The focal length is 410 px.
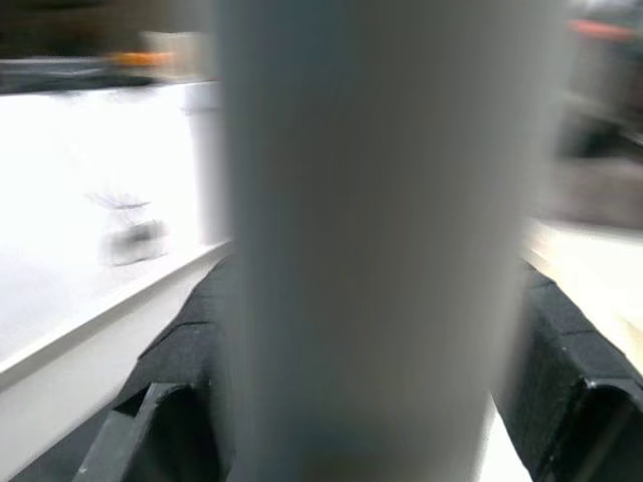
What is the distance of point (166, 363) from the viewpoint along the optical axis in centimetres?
6.4

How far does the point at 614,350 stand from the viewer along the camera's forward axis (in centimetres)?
6.4

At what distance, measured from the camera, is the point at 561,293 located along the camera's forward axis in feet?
0.245

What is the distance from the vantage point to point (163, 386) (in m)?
0.060

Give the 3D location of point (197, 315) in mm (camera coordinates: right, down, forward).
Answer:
(-22, 14, 70)

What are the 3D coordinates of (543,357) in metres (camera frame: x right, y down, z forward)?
(0.036, 0.020, 0.067)

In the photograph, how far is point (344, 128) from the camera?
0.156 ft

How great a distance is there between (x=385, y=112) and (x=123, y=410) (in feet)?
0.179

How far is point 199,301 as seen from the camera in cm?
7.2

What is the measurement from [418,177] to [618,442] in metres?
0.050

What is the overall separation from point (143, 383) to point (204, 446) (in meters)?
0.015

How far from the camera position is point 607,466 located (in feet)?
0.202

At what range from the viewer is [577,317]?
6.9 cm

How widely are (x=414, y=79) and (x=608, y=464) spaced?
0.208ft

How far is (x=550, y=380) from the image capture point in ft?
0.216

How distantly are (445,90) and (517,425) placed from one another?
0.062 metres

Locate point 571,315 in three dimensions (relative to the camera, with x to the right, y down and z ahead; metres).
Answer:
(0.043, 0.014, 0.069)
